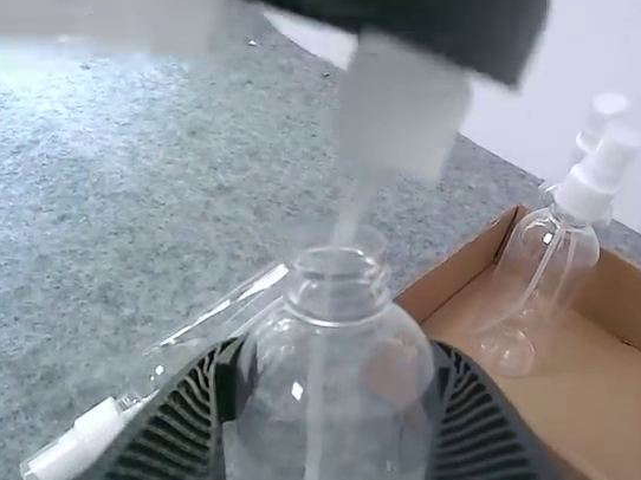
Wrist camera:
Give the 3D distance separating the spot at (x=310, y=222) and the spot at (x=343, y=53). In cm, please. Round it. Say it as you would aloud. Twenty-seven centimetres
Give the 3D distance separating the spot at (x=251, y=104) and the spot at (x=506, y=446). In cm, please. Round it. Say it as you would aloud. Forty-three centimetres
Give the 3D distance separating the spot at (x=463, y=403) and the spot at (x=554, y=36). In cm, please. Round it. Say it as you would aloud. Forty-one centimetres
